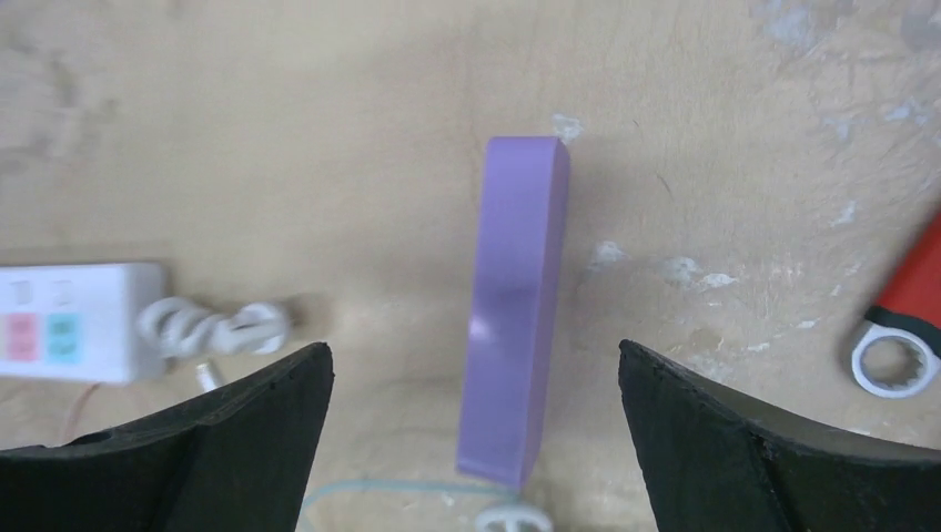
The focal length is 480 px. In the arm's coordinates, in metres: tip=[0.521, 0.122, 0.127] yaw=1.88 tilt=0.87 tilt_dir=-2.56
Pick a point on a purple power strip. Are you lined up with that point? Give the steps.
Purple power strip: pixel (513, 309)
Spot straight below the gripper: (520, 335)
Error right in the image ≈ -0.003 m
Error up in the image ≈ 0.011 m
Image right, in the arm's axes = (cos(yaw), sin(yaw)) = (cos(1.88), sin(1.88)) = (-0.304, 0.953)
Image up, in the arm's axes = (-sin(yaw), cos(yaw)) = (-0.953, -0.304)
Move = error right × image right + error up × image up = -0.003 × (-0.304, 0.953) + 0.011 × (-0.953, -0.304) = (-0.010, -0.006) m
New position = tip + move = (0.521, 0.122) + (-0.010, -0.006) = (0.511, 0.116) m
Length of the move = √((-0.010)² + (-0.006)²) = 0.012 m
Lined up (within 0.02 m)? 0.012 < 0.02, so yes
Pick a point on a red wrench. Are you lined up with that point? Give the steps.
Red wrench: pixel (904, 320)
Spot straight below the gripper: (520, 335)
Error right in the image ≈ 0.154 m
Error up in the image ≈ 0.006 m
Image right, in the arm's axes = (cos(yaw), sin(yaw)) = (cos(1.88), sin(1.88)) = (-0.304, 0.953)
Image up, in the arm's axes = (-sin(yaw), cos(yaw)) = (-0.953, -0.304)
Move = error right × image right + error up × image up = 0.154 × (-0.304, 0.953) + 0.006 × (-0.953, -0.304) = (-0.053, 0.145) m
New position = tip + move = (0.521, 0.122) + (-0.053, 0.145) = (0.468, 0.267) m
Length of the move = √((-0.053)² + 0.145²) = 0.154 m
Lined up (within 0.02 m)? 0.154 ≥ 0.02, so no
